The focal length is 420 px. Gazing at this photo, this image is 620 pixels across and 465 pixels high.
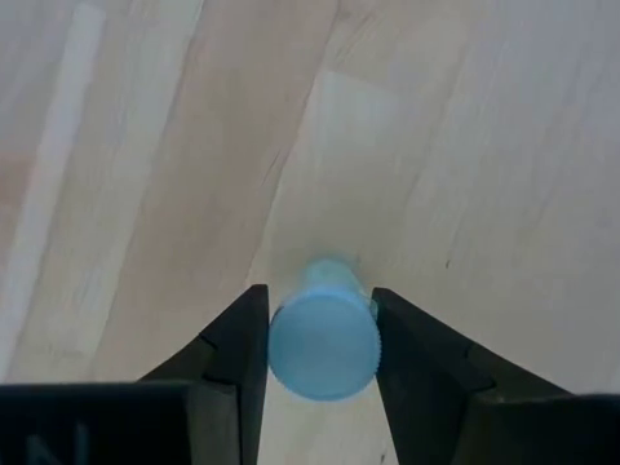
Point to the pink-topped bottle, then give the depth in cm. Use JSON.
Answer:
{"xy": [322, 345], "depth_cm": 9.6}

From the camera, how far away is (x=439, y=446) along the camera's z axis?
7.1 centimetres

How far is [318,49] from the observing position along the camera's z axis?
0.151 metres

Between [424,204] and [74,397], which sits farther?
[424,204]

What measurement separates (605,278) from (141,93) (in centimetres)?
18.3

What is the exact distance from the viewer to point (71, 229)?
0.159 metres

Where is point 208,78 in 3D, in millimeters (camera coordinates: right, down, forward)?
(-38, -57, 153)

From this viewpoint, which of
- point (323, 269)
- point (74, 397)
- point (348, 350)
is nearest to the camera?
point (74, 397)

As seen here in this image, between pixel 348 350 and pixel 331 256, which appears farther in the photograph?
pixel 331 256

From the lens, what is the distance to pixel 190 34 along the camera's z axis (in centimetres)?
15.1

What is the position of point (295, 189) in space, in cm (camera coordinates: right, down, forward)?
(-0.6, -1.6, 15.5)

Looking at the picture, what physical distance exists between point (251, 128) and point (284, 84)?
20 millimetres

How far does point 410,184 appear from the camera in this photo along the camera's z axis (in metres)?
0.154

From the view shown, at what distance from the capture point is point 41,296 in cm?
16.2

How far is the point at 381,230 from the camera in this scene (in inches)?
6.14

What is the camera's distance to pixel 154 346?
16.2cm

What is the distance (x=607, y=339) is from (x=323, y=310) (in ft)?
0.408
